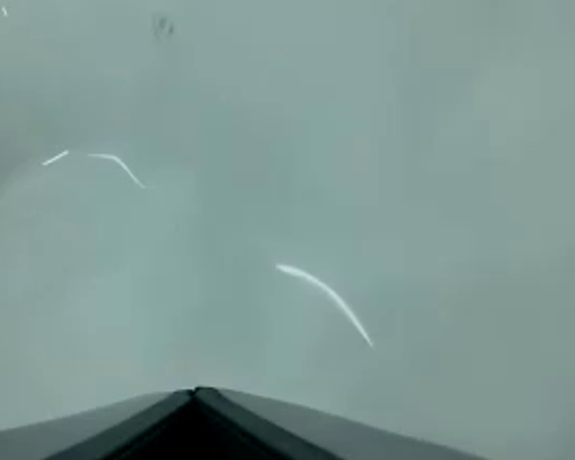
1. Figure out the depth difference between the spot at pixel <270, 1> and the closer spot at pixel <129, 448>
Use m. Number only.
0.158
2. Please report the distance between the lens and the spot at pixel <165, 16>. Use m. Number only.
0.292
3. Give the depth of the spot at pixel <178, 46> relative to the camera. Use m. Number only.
0.308
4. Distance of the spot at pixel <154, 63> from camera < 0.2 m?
no
